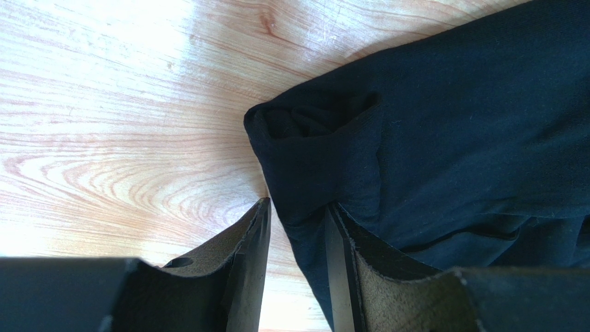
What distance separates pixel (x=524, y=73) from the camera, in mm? 130 mm.
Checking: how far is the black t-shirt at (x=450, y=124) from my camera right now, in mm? 140 mm.
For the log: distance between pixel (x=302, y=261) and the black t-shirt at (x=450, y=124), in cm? 10.5 cm.
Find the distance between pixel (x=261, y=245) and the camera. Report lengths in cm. 10.3 cm.
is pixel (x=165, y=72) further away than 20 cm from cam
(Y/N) N.
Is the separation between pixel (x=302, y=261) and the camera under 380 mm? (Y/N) Y.
